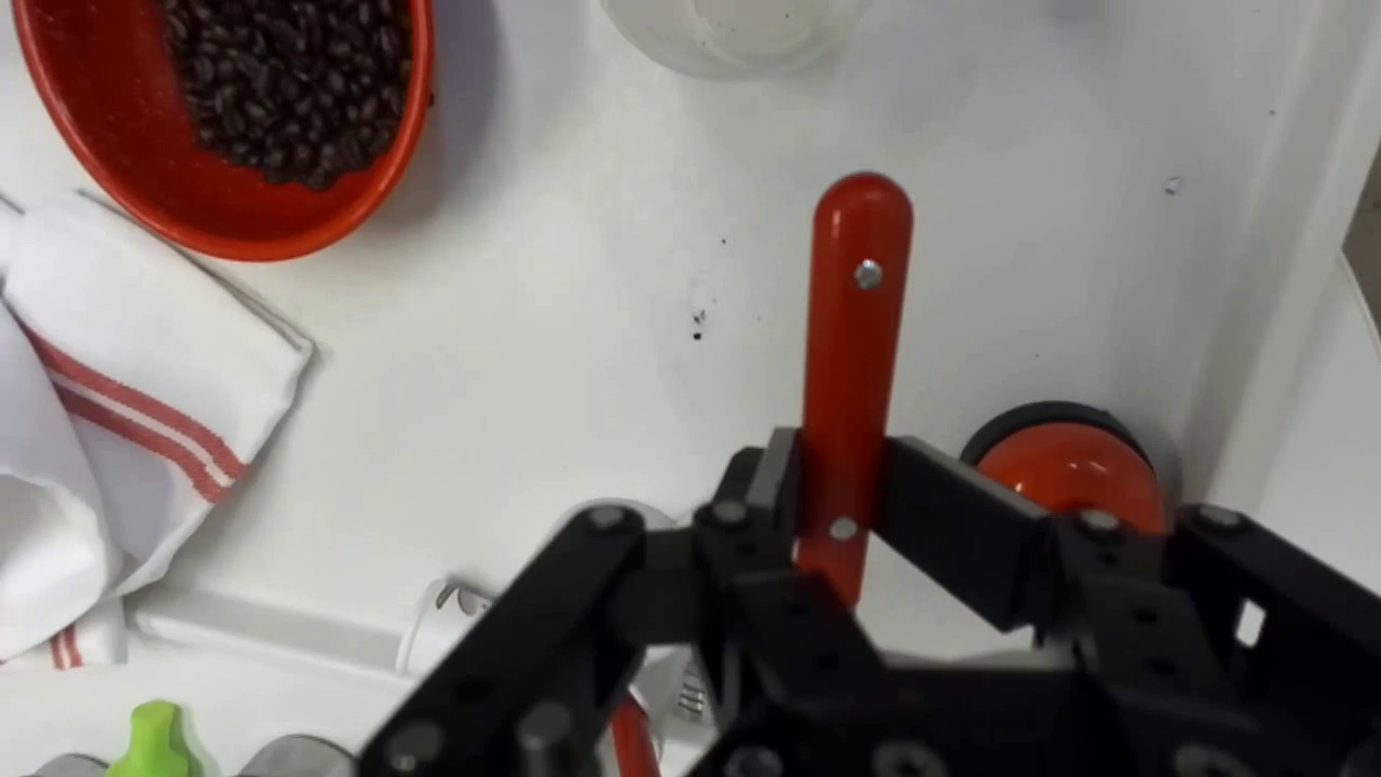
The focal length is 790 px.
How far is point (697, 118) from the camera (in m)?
0.297
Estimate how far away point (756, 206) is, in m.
0.304
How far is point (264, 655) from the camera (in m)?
0.418
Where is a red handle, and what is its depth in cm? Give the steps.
Location: (861, 324)
Edges: (804, 384), (890, 394)
Span in pixels = √((890 − 804)² + (394 − 384)²) = 87 px
Actual span ≈ 1.6 cm
Distance from the camera = focal length × actual span ÷ span in pixels = 790 × 1.6 ÷ 87 = 14.5 cm
